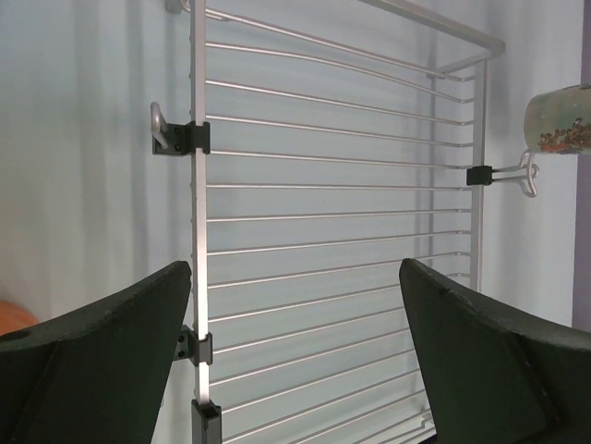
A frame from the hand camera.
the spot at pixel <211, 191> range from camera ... 293 mm.
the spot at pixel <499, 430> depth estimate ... 79 mm.
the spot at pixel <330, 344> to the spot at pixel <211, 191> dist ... 194 mm.
